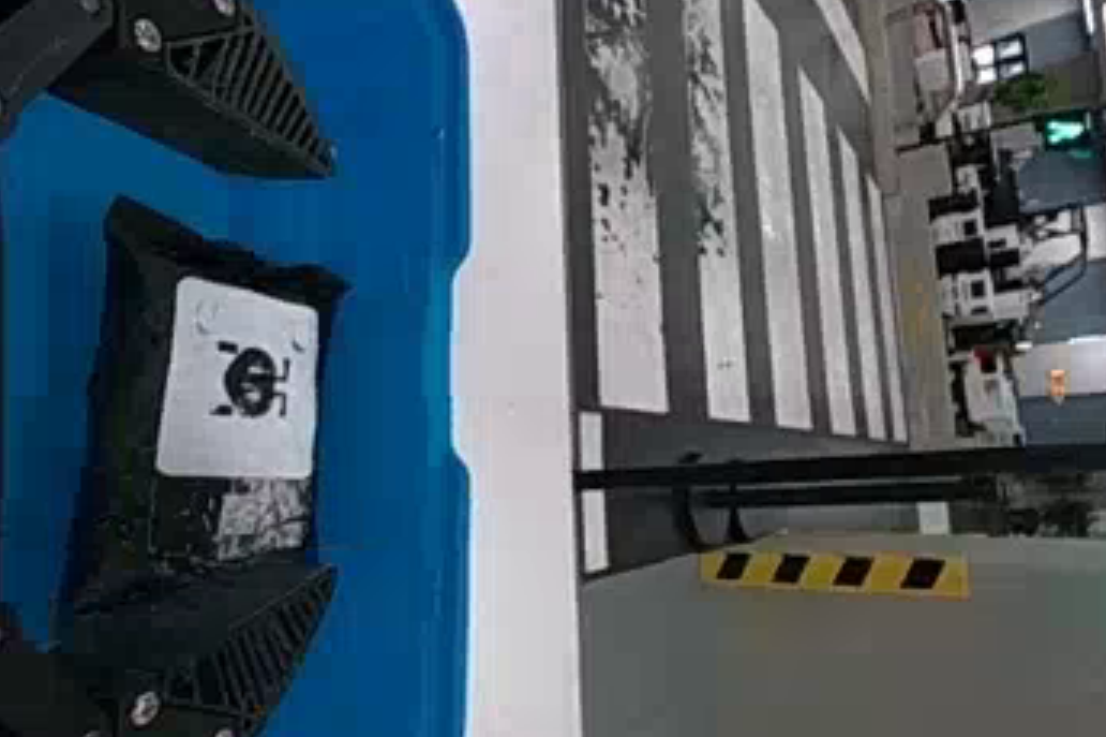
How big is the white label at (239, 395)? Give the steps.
Physical size ~ 6.7 cm
Opposite edges: (234, 476), (247, 289)
Apparent size = sqrt((247 - 234)**2 + (476 - 289)**2) = 187 px
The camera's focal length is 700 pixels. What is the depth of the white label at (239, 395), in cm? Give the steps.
Distance from the camera = focal length * physical size / apparent size = 700 * 6.7 / 187 = 25.1 cm
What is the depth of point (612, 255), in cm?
210.5
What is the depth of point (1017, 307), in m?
6.511
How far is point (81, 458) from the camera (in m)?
0.235
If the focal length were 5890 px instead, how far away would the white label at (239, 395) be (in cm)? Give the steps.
Distance from the camera = focal length * physical size / apparent size = 5890 * 6.7 / 187 = 211.0 cm
